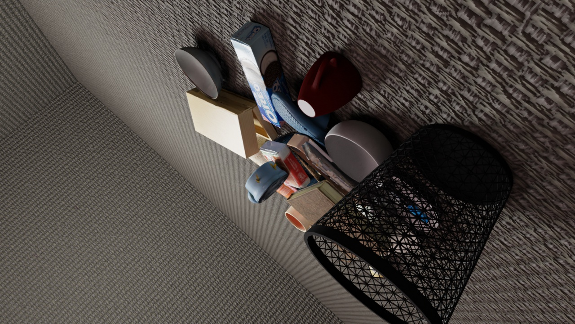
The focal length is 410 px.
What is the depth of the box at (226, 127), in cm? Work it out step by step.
Edge pixels: (187, 91), (273, 139)
Real span ≈ 26.4 cm
Span in the image = √((273 − 187)² + (139 − 91)²) = 98 px
Distance = focal length × real span ÷ span in the image = 410 × 26.4 ÷ 98 = 110.4 cm
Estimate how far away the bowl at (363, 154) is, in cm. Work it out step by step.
Edge pixels: (337, 124), (376, 167)
Real span ≈ 10.5 cm
Span in the image = √((376 − 337)² + (167 − 124)²) = 58 px
Distance = focal length × real span ÷ span in the image = 410 × 10.5 ÷ 58 = 74.2 cm
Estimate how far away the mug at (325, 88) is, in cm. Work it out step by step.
Edge pixels: (302, 111), (351, 62)
Real span ≈ 11.0 cm
Span in the image = √((351 − 302)² + (111 − 62)²) = 69 px
Distance = focal length × real span ÷ span in the image = 410 × 11.0 ÷ 69 = 65.4 cm
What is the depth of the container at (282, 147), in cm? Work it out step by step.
Edge pixels: (259, 149), (326, 178)
Real span ≈ 17.4 cm
Span in the image = √((326 − 259)² + (178 − 149)²) = 73 px
Distance = focal length × real span ÷ span in the image = 410 × 17.4 ÷ 73 = 97.7 cm
